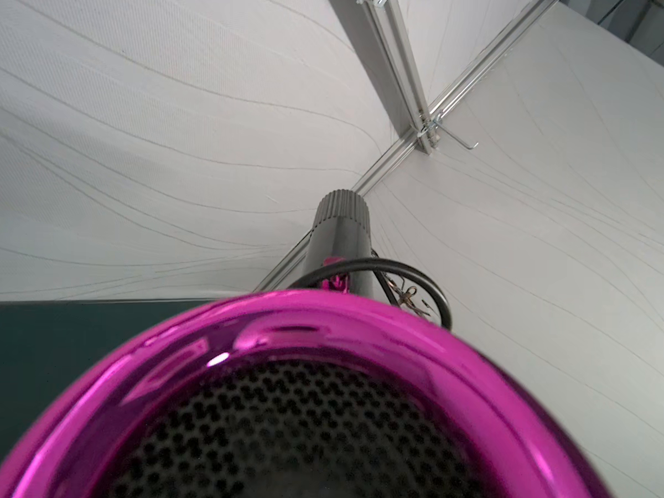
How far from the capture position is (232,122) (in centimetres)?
49.0

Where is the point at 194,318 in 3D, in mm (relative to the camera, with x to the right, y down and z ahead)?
(-29, 13, 74)

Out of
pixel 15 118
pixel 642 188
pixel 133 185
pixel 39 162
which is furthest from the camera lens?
pixel 642 188

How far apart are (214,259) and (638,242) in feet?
2.620

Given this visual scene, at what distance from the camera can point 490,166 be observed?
846 mm

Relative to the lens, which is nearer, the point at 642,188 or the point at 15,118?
the point at 15,118

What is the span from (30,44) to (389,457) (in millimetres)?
377

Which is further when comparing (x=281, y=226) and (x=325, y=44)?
(x=281, y=226)

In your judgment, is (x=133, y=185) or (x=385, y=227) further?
(x=385, y=227)

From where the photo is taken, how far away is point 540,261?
0.797 m

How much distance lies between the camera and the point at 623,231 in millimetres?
757

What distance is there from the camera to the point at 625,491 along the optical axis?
72.0cm

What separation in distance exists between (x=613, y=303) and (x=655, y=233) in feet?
0.454

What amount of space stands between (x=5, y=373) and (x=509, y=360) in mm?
832

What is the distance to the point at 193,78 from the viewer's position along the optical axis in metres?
0.401

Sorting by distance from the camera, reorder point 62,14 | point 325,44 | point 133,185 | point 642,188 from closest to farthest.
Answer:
point 62,14
point 133,185
point 325,44
point 642,188

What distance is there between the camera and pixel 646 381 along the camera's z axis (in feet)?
2.374

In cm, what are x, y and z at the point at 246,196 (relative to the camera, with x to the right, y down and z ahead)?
(-15.4, -8.8, 64.4)

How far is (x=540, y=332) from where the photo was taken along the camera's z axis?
78.4 cm

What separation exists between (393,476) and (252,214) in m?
0.653

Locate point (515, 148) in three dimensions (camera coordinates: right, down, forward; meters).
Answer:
(0.384, -0.201, 0.832)

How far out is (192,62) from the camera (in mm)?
386

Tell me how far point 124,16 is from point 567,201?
2.666ft
